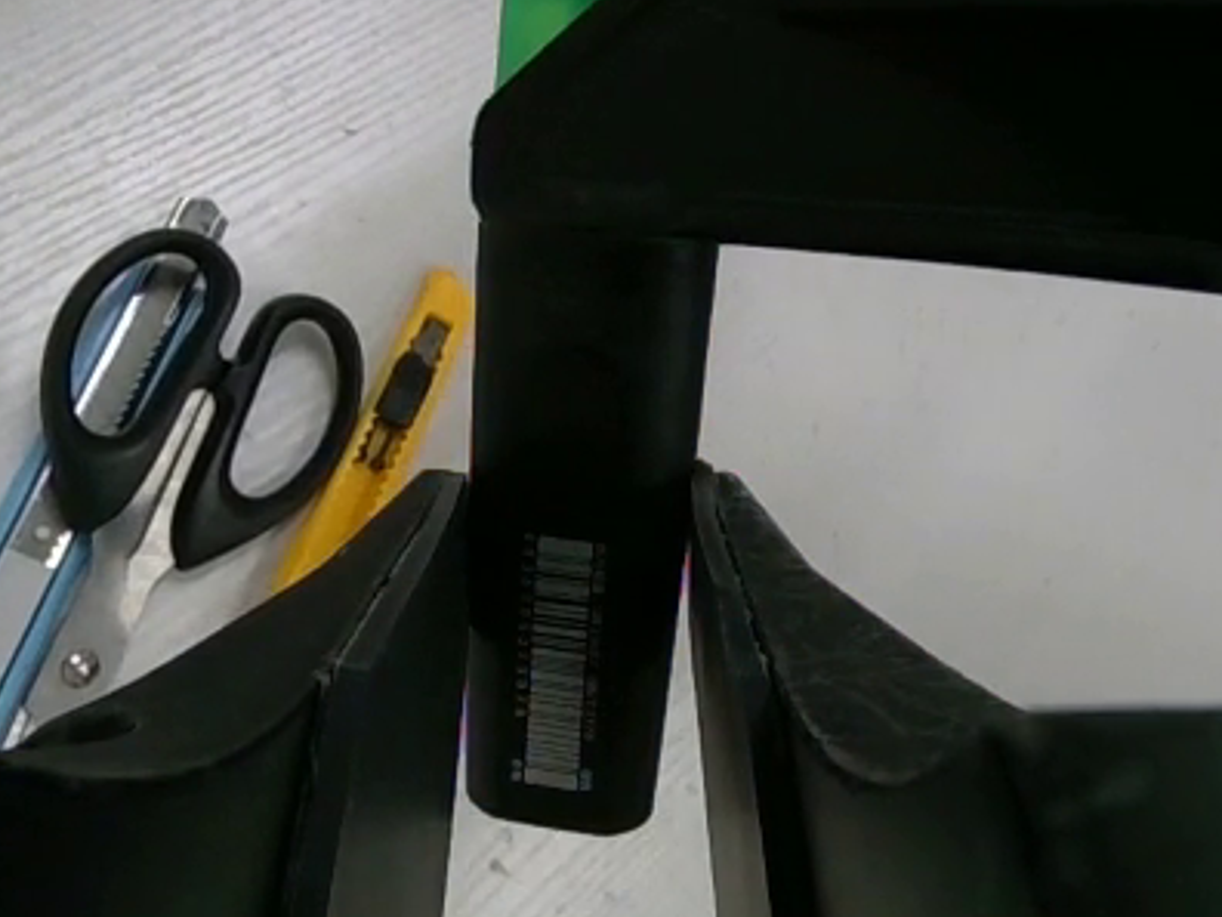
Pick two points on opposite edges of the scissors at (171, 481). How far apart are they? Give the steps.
Real size ~ 5.3 cm
Edge pixels: (51, 475), (319, 489)
Size in pixels = sqrt((319 - 51)**2 + (489 - 475)**2) = 268 px
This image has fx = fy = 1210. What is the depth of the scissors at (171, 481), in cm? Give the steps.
Distance from the camera = focal length * real size / size in pixels = 1210 * 5.3 / 268 = 23.9 cm
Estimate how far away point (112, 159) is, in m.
0.255
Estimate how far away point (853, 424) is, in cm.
33.3
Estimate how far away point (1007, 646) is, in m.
0.344
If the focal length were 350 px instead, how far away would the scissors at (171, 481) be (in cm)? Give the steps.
Distance from the camera = focal length * real size / size in pixels = 350 * 5.3 / 268 = 6.9 cm
